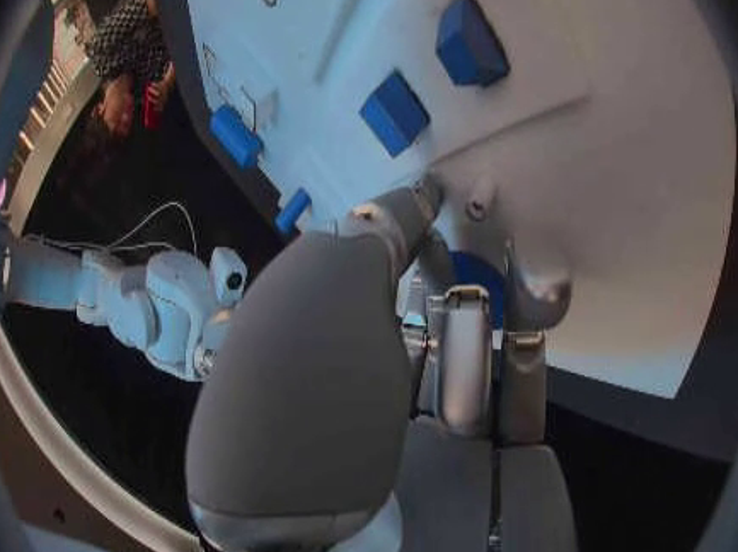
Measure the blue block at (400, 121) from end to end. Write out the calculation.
True size ≈ 2.0 cm
Edge pixels: (376, 88), (413, 139)
Size in pixels = √((413 - 376)² + (139 - 88)²) = 63 px
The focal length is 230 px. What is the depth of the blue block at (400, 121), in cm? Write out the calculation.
Depth = focal length × true size / size in pixels = 230 × 2.0 / 63 = 7.3 cm
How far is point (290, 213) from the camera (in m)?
0.201
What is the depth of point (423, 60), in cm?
6.4
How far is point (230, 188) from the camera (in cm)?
54.2
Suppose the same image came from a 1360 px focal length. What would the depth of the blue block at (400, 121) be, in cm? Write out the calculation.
Depth = focal length × true size / size in pixels = 1360 × 2.0 / 63 = 43.2 cm
